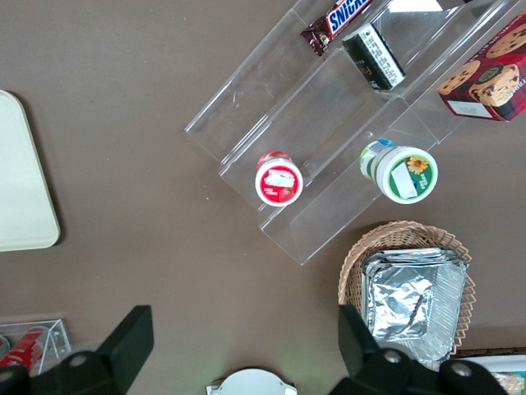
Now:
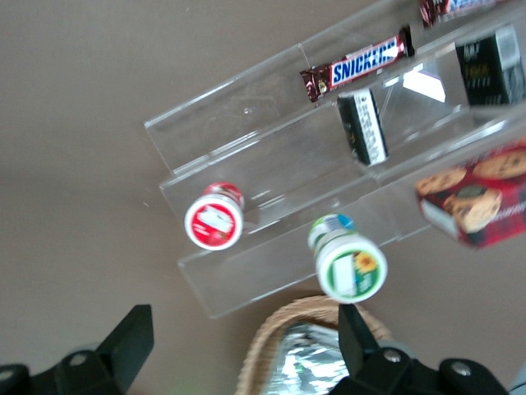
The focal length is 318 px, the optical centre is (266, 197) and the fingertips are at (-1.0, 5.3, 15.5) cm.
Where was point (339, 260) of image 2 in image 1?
[396, 169]
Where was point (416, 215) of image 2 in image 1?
[446, 116]
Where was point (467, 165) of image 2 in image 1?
[479, 55]
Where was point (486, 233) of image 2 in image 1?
[515, 101]
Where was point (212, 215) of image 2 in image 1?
[276, 176]
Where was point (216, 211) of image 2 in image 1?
[278, 172]
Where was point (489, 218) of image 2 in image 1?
[513, 88]
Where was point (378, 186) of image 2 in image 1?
[405, 104]
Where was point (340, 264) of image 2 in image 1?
[397, 172]
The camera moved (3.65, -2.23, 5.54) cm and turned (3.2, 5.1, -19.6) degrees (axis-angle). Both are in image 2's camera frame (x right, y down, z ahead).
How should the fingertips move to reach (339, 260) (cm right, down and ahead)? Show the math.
Match in image 1: (396, 169)
Lens distortion: small
Without the rotation = (396, 169) rotated by (-3.2, -5.1, 19.6) degrees = (363, 226)
Parallax in y = 226 - 260 = -34 px
Pixels from centre = 226 - 197 = 29 px
Depth = (focal length * move down - pixels from centre * move ahead) / parallax = (318 * (-2.23) - 29 * 5.54) / (-34) = (-709.14 - 160.66) / (-34) = -869.8 / (-34) = 25.6 cm
Right of the camera = (x - centre x) * depth / focal length = (339 - 266) * 25.6 / 318 = 5.9 cm
Down from the camera = (y - centre y) * depth / focal length = (260 - 197) * 25.6 / 318 = 5.1 cm
From the fingertips = (right, down, depth) - fingertips = (5.9, 5.1, 25.6) - (-1.0, 5.3, 15.5) = (6.9, -0.2, 10.1) cm
Would the fingertips close on that exact spot? no
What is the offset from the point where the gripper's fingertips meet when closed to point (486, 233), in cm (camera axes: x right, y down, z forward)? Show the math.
Match in image 1: (515, 101)
Lens distortion: small
Without the rotation = (515, 101) rotated by (-3.2, -5.1, 19.6) degrees = (484, 203)
Parallax in y = 203 - 233 = -30 px
Pixels from centre = 203 - 197 = 6 px
Depth = (focal length * move down - pixels from centre * move ahead) / parallax = (318 * (-2.23) - 6 * 5.54) / (-30) = (-709.14 - 33.24) / (-30) = -742.38 / (-30) = 24.7 cm
Right of the camera: about 17.3 cm
Down from the camera: about 2.8 cm
From the fingertips = (right, down, depth) - fingertips = (17.3, 2.8, 24.7) - (-1.0, 5.3, 15.5) = (18.3, -2.5, 9.2) cm
Would the fingertips close on that exact spot? no
